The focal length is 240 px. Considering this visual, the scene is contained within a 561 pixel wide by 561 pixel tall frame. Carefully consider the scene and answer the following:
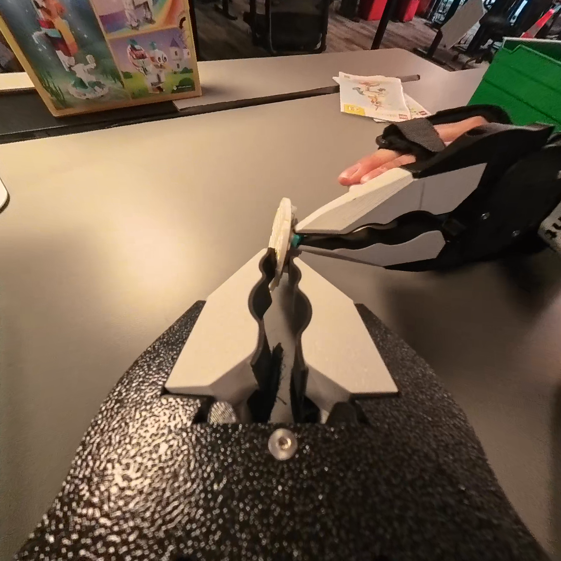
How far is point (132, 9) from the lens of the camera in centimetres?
25.8

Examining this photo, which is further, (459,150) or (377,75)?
(377,75)

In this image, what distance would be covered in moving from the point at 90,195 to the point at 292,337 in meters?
0.24

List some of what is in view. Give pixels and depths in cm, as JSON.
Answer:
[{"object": "instruction booklet", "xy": [373, 94], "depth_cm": 44.3}, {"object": "grey table", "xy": [136, 212], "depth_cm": 22.4}, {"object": "Lego box", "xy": [100, 51], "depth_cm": 26.6}, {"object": "green bin", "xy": [522, 85], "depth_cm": 37.8}, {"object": "round cream plate", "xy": [282, 230], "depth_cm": 13.2}]

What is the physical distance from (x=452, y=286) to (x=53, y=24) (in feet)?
1.54

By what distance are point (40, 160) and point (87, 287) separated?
17.6cm

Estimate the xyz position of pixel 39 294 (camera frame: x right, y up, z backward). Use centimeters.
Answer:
(-17.6, -1.1, -17.1)

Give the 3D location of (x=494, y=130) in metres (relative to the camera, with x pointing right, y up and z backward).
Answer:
(0.102, 0.072, -0.113)

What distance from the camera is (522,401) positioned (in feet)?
0.58

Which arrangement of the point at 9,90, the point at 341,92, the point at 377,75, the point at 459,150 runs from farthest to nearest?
the point at 377,75 → the point at 341,92 → the point at 9,90 → the point at 459,150

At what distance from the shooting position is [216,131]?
315 millimetres

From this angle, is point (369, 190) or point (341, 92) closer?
point (369, 190)

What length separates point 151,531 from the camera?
0.04 m

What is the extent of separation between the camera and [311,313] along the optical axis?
90 millimetres

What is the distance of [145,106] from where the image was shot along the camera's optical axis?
0.32 m

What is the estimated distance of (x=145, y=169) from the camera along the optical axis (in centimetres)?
25.7

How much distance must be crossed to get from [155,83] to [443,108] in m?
0.51

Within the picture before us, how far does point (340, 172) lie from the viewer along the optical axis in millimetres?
303
